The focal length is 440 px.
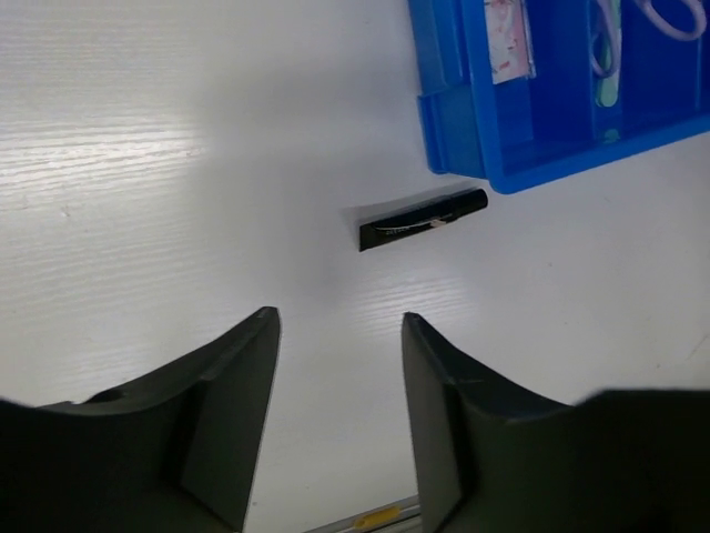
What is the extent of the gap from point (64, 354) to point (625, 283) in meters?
0.449

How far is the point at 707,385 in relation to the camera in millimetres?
474

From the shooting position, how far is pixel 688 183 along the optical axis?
0.384m

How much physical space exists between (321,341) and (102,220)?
16.3cm

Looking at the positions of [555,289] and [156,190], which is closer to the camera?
[156,190]

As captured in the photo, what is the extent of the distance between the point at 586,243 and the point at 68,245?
1.260 ft

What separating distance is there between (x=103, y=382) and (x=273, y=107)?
209mm

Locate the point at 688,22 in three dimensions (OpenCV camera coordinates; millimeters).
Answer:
(194, -144, 251)

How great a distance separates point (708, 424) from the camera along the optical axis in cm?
3.2

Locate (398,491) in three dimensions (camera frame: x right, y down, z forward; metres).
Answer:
(0.039, 0.196, 0.386)

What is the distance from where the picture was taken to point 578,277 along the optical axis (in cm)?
37.7

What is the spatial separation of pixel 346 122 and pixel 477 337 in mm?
202

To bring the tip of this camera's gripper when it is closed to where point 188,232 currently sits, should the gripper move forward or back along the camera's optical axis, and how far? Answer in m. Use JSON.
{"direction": "forward", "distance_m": 0.125}

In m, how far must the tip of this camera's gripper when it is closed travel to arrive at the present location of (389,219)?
0.158

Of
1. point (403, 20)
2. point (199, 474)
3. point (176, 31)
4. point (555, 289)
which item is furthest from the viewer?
point (555, 289)

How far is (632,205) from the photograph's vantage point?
37.3 cm

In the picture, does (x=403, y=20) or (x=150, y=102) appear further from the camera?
(x=403, y=20)

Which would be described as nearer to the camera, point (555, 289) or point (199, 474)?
point (199, 474)

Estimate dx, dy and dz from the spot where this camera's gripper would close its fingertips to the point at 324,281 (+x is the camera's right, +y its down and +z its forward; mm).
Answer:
(-16, -9, 160)

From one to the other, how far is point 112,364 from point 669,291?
481 millimetres

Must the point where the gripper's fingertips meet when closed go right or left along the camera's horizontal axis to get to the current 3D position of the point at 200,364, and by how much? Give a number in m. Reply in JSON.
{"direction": "left", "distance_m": 0.027}

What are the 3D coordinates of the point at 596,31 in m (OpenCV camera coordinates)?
(0.165, -0.164, 0.295)

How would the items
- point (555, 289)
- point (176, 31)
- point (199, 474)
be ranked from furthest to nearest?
point (555, 289), point (176, 31), point (199, 474)

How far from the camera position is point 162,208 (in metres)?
0.266

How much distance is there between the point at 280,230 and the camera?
0.290 metres

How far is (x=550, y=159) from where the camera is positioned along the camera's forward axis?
249mm

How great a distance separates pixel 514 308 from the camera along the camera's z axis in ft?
1.199
